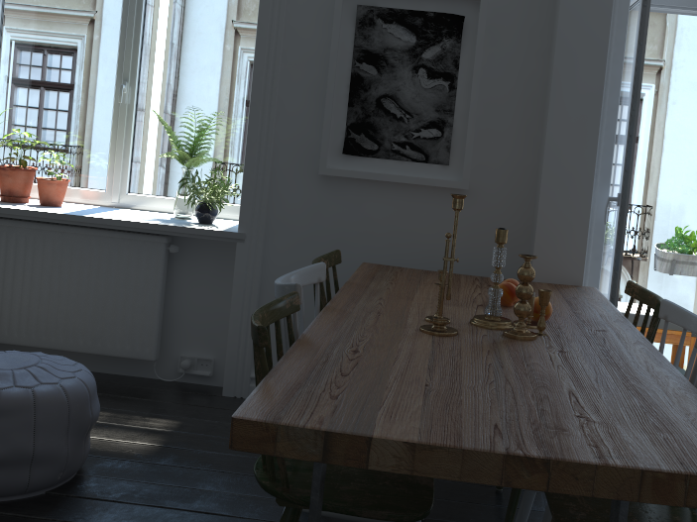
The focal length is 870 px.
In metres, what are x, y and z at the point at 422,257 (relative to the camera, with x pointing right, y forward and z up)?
(0.34, 4.01, 0.02)

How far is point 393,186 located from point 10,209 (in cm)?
180

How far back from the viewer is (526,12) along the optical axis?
3814 millimetres

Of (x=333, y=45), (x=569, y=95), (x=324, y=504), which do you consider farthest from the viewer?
(x=333, y=45)

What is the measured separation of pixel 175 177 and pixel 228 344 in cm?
100

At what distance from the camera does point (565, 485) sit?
1.60m

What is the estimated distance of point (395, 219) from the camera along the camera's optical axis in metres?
4.01

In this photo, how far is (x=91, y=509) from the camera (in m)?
2.91

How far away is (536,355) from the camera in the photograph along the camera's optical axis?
7.87 feet

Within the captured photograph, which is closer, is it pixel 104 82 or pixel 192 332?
pixel 192 332

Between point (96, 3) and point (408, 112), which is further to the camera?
point (96, 3)

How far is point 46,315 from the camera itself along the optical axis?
14.1 feet

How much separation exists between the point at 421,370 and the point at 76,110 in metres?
3.16

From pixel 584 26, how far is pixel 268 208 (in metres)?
1.64

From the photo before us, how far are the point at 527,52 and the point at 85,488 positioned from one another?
2.51m

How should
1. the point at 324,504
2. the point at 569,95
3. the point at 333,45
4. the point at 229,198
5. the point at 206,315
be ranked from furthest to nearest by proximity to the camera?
the point at 229,198
the point at 206,315
the point at 333,45
the point at 569,95
the point at 324,504

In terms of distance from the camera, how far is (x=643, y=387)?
7.01ft

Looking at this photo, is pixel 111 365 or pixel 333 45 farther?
pixel 111 365

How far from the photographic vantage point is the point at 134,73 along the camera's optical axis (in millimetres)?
4558

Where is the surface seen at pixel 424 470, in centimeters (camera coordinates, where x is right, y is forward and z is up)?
(14, 163, -38)

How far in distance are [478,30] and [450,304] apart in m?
1.43

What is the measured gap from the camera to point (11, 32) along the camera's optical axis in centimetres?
463

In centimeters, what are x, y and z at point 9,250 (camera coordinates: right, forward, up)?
(-161, 428, 6)
